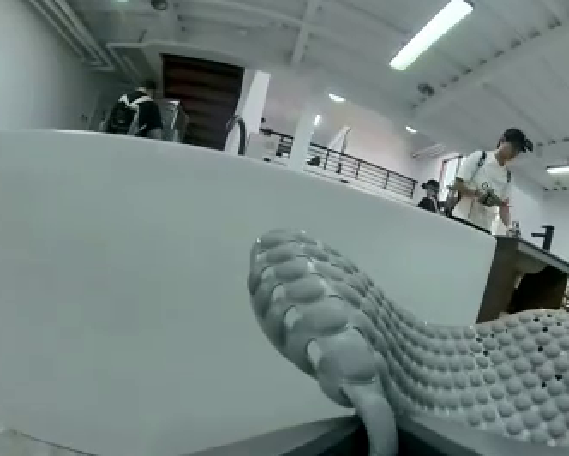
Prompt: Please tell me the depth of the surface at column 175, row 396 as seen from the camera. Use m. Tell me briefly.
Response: The camera is 0.42 m from the surface at column 175, row 396.

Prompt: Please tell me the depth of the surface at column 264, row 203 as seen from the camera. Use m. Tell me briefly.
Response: The camera is 0.43 m from the surface at column 264, row 203.

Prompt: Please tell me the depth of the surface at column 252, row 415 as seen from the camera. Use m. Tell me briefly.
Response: The camera is 0.42 m from the surface at column 252, row 415.

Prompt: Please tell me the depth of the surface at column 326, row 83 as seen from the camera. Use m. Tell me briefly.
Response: The camera is 3.70 m from the surface at column 326, row 83.

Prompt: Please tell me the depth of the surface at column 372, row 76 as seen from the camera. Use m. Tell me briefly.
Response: The camera is 3.51 m from the surface at column 372, row 76.

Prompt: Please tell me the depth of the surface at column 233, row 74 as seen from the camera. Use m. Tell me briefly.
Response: The camera is 4.13 m from the surface at column 233, row 74.

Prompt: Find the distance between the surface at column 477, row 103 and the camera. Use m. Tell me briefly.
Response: Maybe 2.96 m.

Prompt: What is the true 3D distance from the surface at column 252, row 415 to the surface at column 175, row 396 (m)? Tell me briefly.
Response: About 0.14 m, straight-line.

